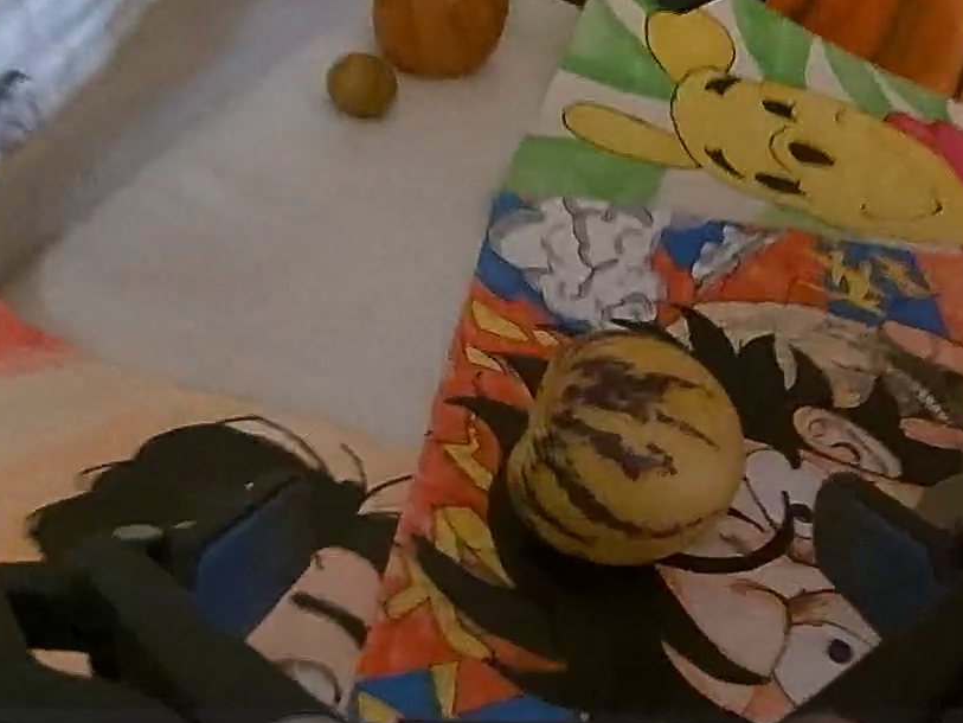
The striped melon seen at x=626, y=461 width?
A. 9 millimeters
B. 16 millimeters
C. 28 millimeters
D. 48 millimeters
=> D.
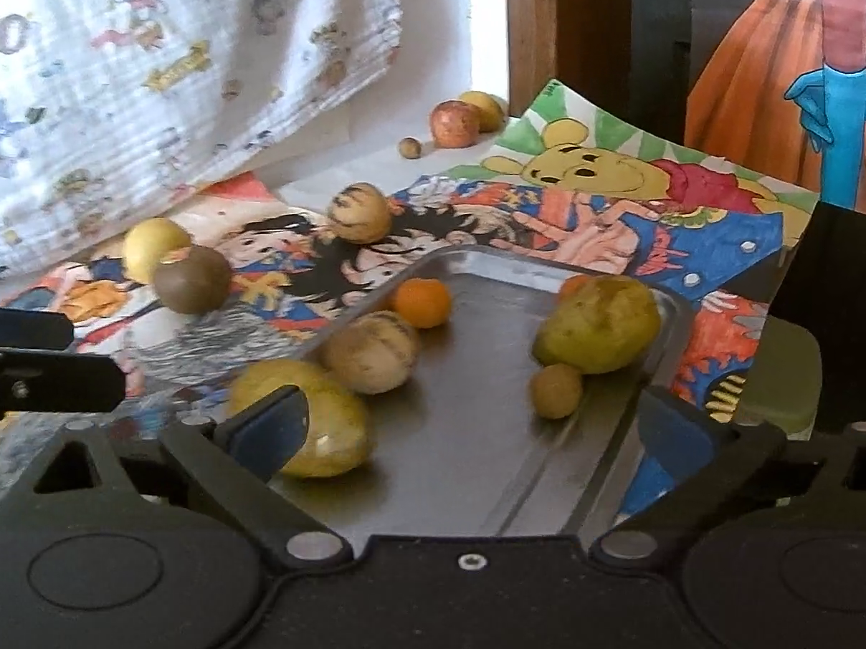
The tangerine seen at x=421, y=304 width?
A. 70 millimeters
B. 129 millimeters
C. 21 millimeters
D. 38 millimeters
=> D.
